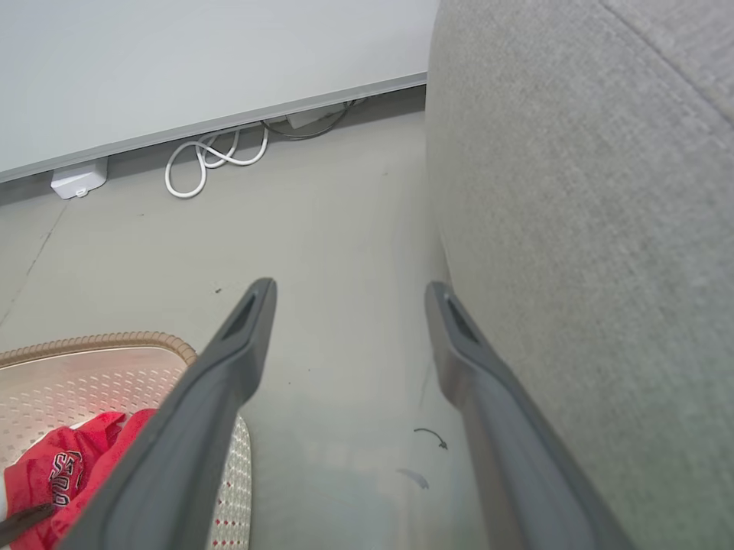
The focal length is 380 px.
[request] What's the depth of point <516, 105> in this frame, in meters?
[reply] Estimated at 0.163 meters.
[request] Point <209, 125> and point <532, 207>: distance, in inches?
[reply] About 24.5 inches, straight-line.
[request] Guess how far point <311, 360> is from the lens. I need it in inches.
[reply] Approximately 17.1 inches.
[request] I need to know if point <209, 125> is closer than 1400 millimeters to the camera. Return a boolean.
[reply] true
